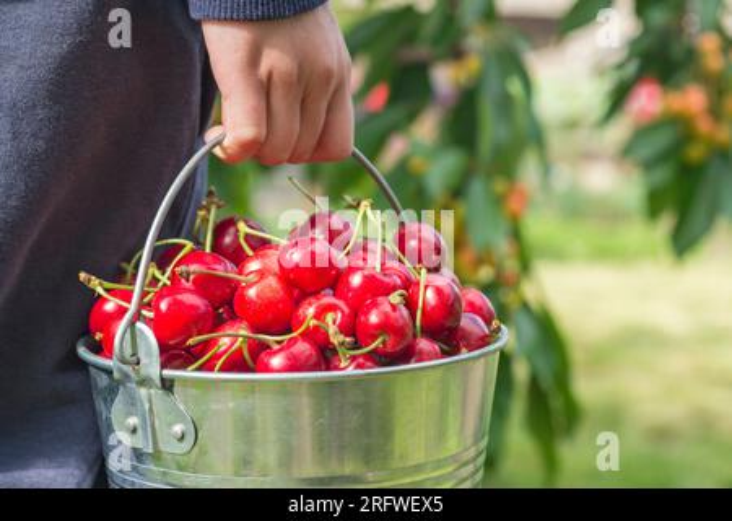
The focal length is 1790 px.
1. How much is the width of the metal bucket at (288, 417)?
6.1 in
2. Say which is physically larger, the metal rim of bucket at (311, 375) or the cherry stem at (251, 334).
The metal rim of bucket
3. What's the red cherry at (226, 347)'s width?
1.1 in
